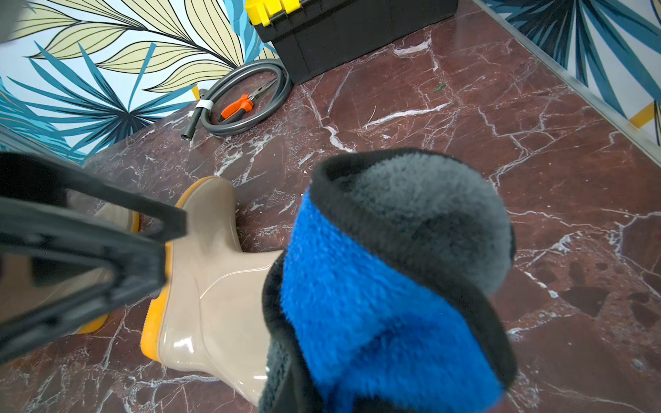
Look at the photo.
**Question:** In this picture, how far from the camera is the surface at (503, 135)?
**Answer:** It's about 293 millimeters away.

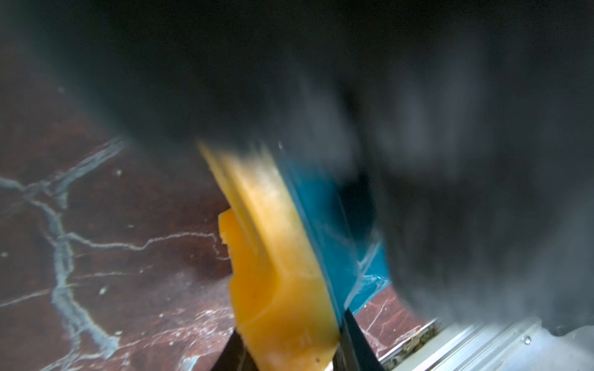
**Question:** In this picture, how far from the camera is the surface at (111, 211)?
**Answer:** It's about 92 millimeters away.

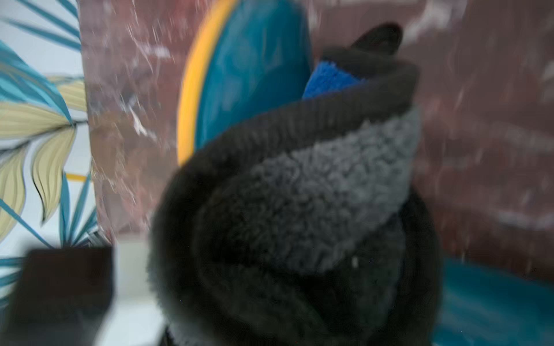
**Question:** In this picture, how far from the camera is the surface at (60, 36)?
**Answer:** It's about 409 millimeters away.

